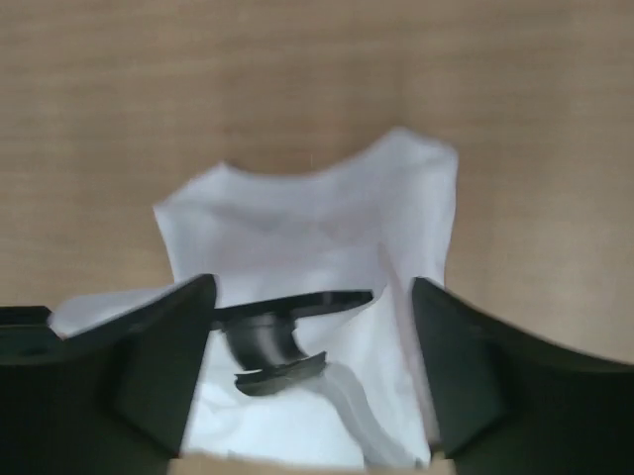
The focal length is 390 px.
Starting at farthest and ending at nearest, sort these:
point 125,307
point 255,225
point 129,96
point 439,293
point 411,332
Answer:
point 125,307
point 129,96
point 255,225
point 411,332
point 439,293

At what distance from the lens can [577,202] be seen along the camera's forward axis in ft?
0.841

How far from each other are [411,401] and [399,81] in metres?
0.248

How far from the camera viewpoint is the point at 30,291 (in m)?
0.443

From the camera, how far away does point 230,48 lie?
31.8 centimetres

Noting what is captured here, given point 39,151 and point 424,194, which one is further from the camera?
point 39,151

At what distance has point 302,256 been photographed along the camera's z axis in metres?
0.326

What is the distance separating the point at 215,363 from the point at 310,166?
8.05 inches

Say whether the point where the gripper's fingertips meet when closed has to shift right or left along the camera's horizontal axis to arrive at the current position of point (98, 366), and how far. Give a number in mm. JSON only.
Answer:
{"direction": "left", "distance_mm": 36}

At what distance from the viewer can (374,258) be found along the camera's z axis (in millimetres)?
306

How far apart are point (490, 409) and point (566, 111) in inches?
9.59

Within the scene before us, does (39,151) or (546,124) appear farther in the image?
(39,151)

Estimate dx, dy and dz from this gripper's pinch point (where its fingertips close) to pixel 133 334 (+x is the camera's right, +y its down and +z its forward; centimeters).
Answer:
(-3.8, 0.4, -6.4)

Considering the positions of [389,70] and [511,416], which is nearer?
[511,416]

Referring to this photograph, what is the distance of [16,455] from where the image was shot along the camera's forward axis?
5.5 cm

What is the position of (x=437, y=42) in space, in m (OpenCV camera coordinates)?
(0.083, -0.136, 0.268)

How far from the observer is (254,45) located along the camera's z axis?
1.020ft

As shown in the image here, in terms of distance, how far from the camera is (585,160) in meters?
0.251

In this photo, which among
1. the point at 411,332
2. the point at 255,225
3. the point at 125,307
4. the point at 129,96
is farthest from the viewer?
the point at 125,307

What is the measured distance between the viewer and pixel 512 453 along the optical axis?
7.3 centimetres

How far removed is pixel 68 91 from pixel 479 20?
1.231ft

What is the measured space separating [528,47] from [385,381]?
10.31 inches

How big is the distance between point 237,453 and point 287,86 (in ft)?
1.141

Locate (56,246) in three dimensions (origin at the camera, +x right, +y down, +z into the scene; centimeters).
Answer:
(-28.5, 1.1, 41.8)

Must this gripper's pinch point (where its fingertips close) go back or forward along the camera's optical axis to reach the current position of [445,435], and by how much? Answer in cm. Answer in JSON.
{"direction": "back", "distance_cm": 4.3}

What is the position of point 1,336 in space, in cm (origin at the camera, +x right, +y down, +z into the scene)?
(-17.6, 5.6, 21.3)

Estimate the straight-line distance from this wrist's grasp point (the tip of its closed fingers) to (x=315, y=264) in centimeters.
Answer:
17.3
